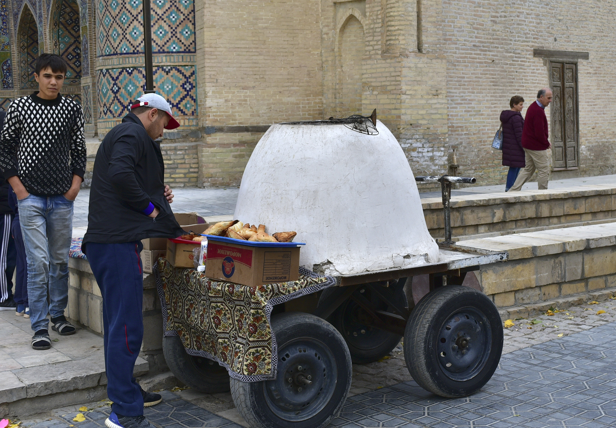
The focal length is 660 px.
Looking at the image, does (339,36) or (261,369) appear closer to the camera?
(261,369)

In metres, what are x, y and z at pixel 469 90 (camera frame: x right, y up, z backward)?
(3.63, 2.77, -14.77)

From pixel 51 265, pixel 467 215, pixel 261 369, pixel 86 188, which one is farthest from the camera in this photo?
pixel 86 188

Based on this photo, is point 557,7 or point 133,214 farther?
point 557,7

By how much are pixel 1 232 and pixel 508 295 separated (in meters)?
4.71

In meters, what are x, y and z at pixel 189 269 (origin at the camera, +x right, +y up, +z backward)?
(-0.73, -0.34, -4.09)

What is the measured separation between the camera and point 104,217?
146 inches

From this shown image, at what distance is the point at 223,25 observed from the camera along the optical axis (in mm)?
13484

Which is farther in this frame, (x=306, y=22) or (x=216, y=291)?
(x=306, y=22)

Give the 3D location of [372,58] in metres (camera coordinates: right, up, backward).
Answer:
(1.35, 3.23, -13.72)

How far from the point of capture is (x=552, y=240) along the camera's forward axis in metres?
6.58

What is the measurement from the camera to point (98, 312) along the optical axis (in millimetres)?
5043

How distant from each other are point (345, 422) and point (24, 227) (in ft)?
8.82

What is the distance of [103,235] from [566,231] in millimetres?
5331

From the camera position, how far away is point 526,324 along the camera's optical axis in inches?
236

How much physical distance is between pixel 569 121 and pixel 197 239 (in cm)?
1552

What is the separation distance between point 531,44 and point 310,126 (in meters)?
13.4

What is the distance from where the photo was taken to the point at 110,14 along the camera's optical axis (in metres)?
13.7

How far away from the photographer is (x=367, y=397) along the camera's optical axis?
14.3ft

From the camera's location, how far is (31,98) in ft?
15.6

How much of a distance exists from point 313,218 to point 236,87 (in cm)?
1022

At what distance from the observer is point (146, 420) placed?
12.4ft

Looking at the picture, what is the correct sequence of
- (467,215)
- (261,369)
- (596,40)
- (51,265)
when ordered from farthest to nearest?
(596,40) > (467,215) > (51,265) > (261,369)
